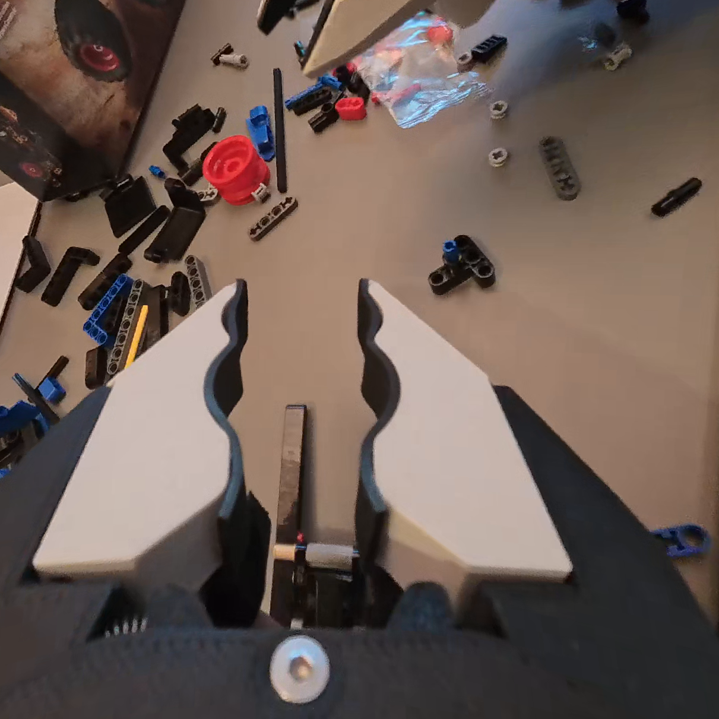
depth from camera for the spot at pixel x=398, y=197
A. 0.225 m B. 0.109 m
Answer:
A
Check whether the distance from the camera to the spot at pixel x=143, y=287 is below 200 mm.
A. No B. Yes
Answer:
A
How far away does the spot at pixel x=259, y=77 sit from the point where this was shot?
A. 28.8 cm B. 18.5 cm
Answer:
A
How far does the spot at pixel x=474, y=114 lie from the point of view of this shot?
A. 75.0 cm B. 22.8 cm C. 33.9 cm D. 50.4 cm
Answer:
B
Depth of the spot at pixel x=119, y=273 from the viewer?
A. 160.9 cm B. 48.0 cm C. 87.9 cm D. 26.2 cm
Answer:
D
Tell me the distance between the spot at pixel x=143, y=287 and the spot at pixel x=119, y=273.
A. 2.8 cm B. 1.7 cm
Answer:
A
